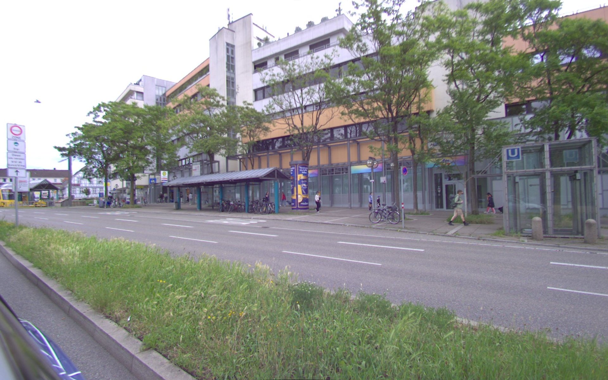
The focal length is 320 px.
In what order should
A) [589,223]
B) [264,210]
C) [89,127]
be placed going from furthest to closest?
1. [89,127]
2. [264,210]
3. [589,223]

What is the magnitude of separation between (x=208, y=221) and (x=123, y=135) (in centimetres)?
2304

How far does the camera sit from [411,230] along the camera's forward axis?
1492 centimetres

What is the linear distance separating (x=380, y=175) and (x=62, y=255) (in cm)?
2471

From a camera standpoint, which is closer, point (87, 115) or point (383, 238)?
point (383, 238)

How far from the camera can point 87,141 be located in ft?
116

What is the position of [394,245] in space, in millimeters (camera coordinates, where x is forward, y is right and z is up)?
(10765, 3241, -1869)

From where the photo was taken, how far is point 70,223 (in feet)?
63.0

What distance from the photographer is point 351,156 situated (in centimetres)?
3231

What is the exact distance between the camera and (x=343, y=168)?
32.3 m

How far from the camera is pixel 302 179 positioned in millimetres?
25185

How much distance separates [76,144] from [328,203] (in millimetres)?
29210

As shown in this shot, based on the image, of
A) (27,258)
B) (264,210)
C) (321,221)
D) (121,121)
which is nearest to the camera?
(27,258)

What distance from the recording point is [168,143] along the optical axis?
34.6 m

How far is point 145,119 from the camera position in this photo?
38496mm

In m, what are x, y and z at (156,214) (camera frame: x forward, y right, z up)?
(30.07, -13.59, -2.38)

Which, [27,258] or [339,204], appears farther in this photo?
[339,204]

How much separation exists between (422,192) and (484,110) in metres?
10.6

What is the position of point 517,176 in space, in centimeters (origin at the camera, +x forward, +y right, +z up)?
(1254, 866, 47)

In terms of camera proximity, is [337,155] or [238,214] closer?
[238,214]

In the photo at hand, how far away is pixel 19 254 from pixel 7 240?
245 centimetres

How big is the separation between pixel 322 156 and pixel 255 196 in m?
10.8

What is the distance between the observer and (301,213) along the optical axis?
25.0 m
